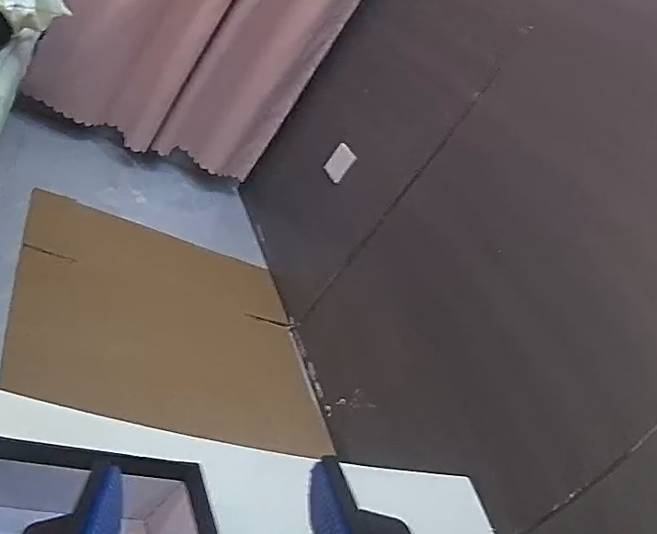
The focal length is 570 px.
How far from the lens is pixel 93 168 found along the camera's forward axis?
1.48 metres

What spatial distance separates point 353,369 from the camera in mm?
1229

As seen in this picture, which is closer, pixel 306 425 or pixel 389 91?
pixel 306 425

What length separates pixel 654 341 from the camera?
0.74 metres

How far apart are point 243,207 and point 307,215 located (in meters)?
0.39

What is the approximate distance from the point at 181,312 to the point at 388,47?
3.012ft

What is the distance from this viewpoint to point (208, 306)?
130.3 centimetres

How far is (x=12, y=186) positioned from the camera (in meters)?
1.19

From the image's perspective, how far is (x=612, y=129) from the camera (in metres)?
0.90

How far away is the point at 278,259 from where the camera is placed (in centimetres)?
160.3

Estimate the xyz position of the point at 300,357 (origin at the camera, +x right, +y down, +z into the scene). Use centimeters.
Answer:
(-6.8, 22.2, 137.5)

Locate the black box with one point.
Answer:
(81, 460)

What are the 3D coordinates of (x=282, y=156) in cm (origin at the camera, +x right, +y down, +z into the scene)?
(-13.8, -34.8, 176.1)

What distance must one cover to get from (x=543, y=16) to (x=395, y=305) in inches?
28.52

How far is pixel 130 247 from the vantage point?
1293mm

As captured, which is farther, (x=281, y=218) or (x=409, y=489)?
(x=281, y=218)

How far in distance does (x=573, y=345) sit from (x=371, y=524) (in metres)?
0.85

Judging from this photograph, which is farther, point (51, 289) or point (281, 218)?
point (281, 218)
